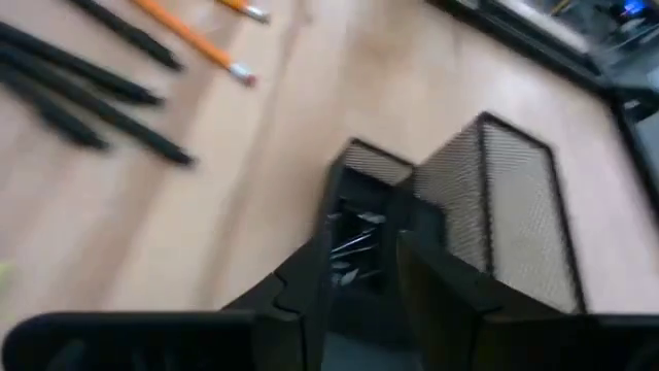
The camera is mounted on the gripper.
1. From the fingertips, how would one move along the gripper's axes to arrive at the black pen at (131, 34)? Answer in a sentence.
The displacement from the fingertips to the black pen at (131, 34) in the end-effector frame is 15 cm to the left, 7 cm up and 15 cm forward.
2. How far is the orange pencil at (216, 55) from my fingertips? Answer in a sentence.
From the end effector fingertips to the orange pencil at (216, 55) it is 20 cm.
